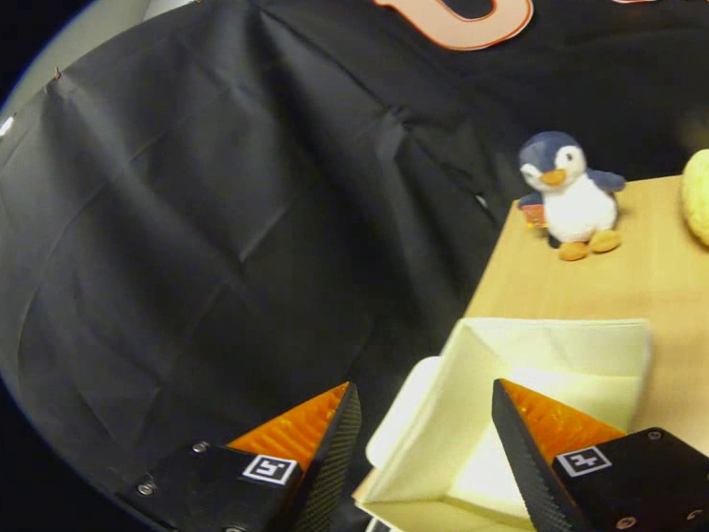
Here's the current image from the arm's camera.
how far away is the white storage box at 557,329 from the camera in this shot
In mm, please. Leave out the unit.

217

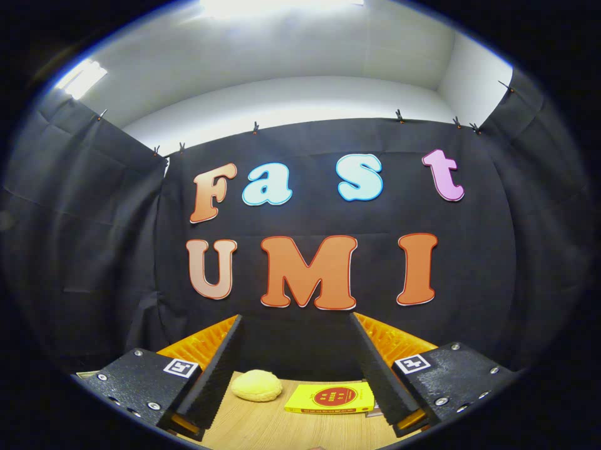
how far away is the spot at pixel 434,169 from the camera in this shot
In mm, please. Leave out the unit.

708

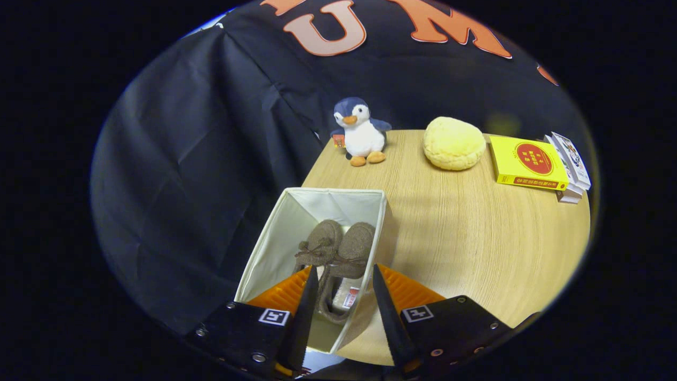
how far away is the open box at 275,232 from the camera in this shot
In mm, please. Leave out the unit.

290

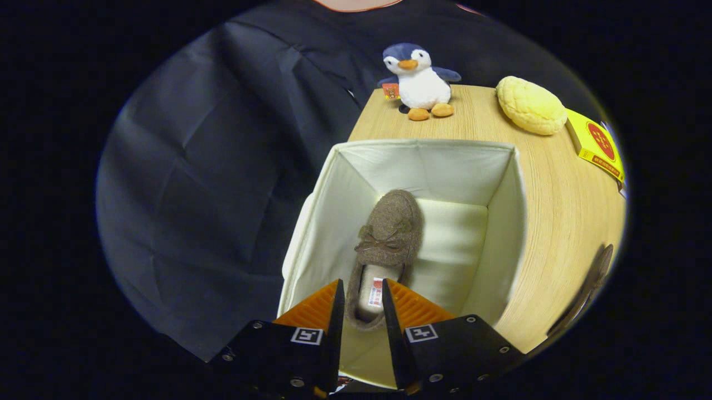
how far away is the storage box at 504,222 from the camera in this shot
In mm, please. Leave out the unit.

135

